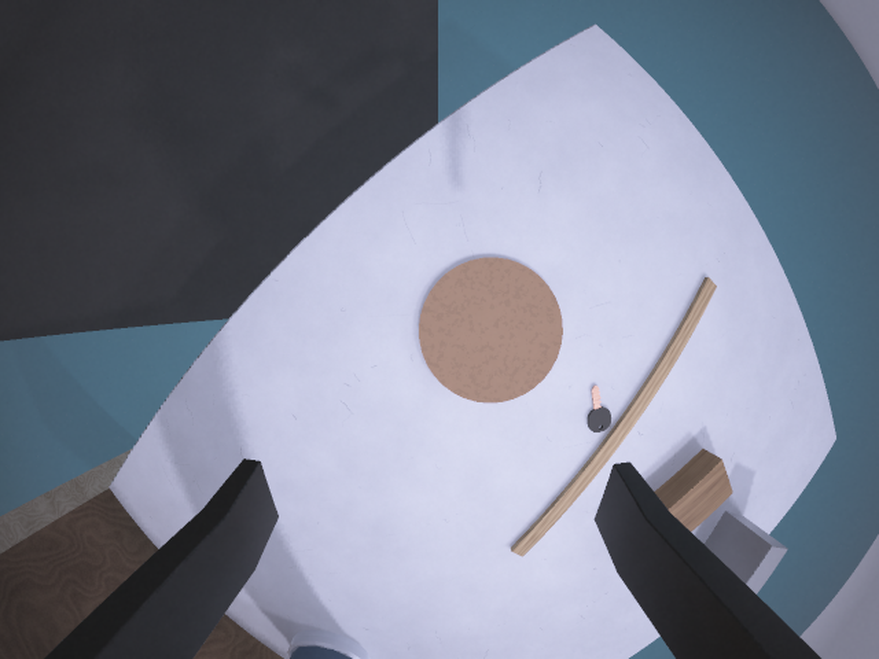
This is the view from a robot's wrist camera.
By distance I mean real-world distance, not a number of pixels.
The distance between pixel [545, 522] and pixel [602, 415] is 3.9 in.
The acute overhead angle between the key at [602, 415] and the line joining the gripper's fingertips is 77°.
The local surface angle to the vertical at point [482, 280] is 90°.
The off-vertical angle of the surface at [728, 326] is 90°.
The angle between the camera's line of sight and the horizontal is 86°.
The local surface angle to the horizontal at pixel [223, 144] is 90°.
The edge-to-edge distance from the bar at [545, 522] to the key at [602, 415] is 0.2 in.
